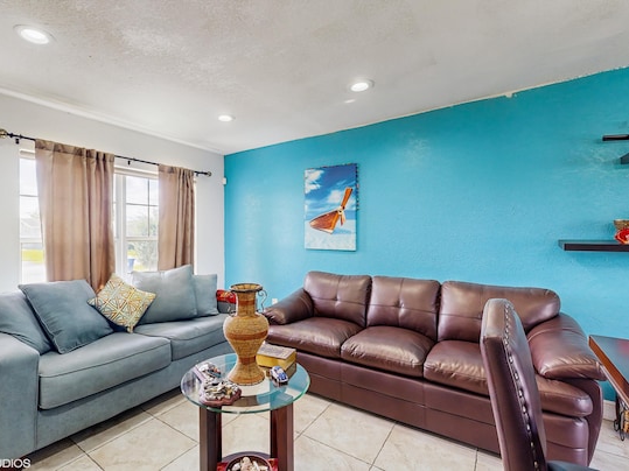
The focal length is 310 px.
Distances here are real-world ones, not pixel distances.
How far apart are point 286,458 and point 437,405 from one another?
1025 mm

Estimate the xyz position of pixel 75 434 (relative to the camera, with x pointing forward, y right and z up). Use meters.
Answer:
(2.01, -1.57, -1.31)

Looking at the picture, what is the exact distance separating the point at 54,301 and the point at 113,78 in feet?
5.45

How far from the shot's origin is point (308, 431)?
6.74 ft

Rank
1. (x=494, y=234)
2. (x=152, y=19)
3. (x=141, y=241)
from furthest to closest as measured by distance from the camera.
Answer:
(x=141, y=241)
(x=494, y=234)
(x=152, y=19)

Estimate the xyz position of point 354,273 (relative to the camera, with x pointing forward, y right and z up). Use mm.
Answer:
(3284, 418, -402)

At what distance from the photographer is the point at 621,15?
5.30 ft

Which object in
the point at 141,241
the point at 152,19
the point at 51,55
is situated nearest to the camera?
the point at 152,19

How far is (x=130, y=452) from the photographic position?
1.83 m

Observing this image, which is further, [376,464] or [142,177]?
[142,177]

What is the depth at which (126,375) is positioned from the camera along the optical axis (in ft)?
6.81

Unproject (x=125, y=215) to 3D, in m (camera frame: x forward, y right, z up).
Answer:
(3.23, -2.00, 0.22)

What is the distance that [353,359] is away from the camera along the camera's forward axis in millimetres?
2238

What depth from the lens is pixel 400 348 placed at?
2139mm

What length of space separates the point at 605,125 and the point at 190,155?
3.94m

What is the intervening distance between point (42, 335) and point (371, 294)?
2.51 metres

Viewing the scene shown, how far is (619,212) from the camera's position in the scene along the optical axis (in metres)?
2.15

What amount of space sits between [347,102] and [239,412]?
2.39m

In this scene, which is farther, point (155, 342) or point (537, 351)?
point (155, 342)

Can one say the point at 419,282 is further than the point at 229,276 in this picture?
No

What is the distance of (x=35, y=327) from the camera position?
2.06m

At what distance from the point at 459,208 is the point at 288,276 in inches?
79.2

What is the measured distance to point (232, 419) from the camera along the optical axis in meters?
2.23
